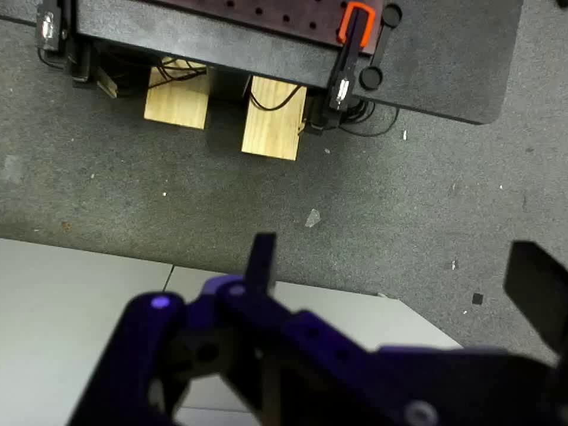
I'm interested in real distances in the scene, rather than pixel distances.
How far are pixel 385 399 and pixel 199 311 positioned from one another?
0.061 metres

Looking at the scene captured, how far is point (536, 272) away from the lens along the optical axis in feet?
0.452

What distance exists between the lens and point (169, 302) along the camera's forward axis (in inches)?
4.23

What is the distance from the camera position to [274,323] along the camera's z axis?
0.099 m

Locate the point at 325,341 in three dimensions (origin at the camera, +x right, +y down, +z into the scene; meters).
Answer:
(0.009, 0.028, 0.094)

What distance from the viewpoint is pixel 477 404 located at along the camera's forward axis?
79 millimetres

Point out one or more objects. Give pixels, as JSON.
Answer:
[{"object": "black table", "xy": [442, 65]}]

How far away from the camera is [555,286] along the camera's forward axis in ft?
0.417

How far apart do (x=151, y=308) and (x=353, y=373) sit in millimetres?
54

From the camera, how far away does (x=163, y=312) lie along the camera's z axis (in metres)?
0.106

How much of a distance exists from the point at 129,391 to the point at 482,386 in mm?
68

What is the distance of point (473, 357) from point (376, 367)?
0.031 m

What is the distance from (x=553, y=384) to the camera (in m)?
0.076

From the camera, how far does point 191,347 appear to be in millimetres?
112

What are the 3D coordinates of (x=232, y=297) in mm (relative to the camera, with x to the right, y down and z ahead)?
(-13, 22, 113)
